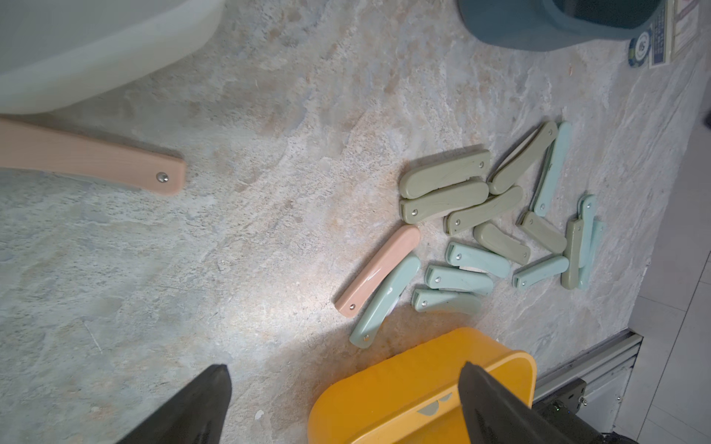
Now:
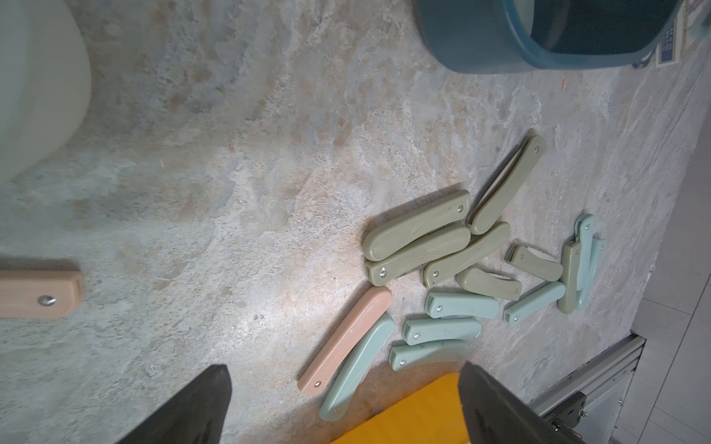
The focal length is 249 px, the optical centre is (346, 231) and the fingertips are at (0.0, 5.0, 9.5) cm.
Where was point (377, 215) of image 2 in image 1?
[412, 160]
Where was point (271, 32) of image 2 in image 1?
out of view
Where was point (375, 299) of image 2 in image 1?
[406, 234]
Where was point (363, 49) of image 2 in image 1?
[413, 15]
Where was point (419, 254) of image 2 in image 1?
[444, 199]
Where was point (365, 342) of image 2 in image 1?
[393, 276]
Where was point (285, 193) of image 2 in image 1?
[343, 126]
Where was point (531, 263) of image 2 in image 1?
[539, 230]
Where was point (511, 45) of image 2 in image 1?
[538, 11]
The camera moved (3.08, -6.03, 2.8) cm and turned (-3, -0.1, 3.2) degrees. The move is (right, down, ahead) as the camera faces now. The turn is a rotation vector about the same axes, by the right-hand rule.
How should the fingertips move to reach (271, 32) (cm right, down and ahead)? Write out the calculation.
In image 1: out of view, so can't triangulate
Estimated depth ~ 12.4 cm
Right of the camera ~ -3.7 cm
Down from the camera ~ -9.4 cm
From the fingertips = (right, down, depth) - fingertips = (-3.7, -9.4, 12.4) - (0.0, 5.0, 9.5) = (-3.7, -14.4, 2.9) cm
Between the fingers? no
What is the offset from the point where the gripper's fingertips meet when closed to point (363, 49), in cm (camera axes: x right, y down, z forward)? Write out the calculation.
In image 1: (413, 15)
Lens distortion: small, but non-square pixels can throw off triangulation
Estimated depth ~ 14.3 cm
Right of the camera ~ 1.0 cm
Down from the camera ~ -9.9 cm
From the fingertips = (right, down, depth) - fingertips = (1.0, -9.9, 14.3) - (0.0, 5.0, 9.5) = (1.0, -14.9, 4.8) cm
Between the fingers? no
